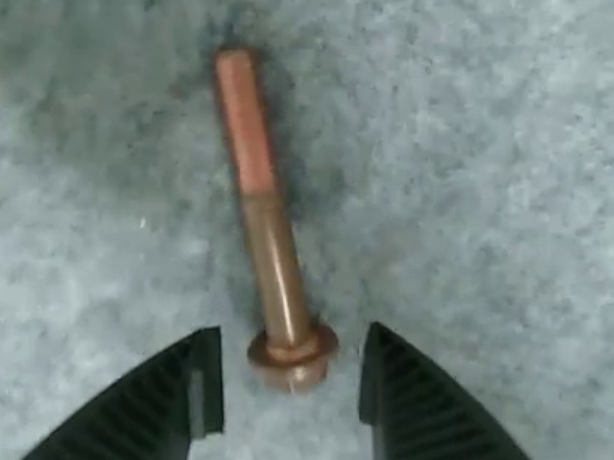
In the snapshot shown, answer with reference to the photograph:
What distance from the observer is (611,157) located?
151mm

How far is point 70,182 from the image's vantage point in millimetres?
140

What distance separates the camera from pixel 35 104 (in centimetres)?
13.3

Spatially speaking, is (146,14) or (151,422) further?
(146,14)

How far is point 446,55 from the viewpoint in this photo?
0.452 ft

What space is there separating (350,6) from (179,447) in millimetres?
87

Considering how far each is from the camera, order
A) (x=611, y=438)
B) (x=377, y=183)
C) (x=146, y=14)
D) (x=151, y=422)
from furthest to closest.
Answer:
(x=611, y=438) → (x=377, y=183) → (x=146, y=14) → (x=151, y=422)

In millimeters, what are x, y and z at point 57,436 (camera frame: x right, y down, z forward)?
(-36, 30, 96)

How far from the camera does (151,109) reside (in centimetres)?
13.5

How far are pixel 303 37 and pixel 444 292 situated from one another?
68 mm

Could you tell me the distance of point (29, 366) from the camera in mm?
159

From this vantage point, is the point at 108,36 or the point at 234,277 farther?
the point at 234,277

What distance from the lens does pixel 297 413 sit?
6.79 inches

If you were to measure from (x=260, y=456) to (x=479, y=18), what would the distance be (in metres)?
0.119

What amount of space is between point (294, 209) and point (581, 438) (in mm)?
104

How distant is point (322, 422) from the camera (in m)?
0.175

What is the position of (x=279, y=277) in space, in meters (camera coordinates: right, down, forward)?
(-0.006, 0.010, 0.143)

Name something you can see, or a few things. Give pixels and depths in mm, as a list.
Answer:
- copper bolt [261,213]: 138 mm
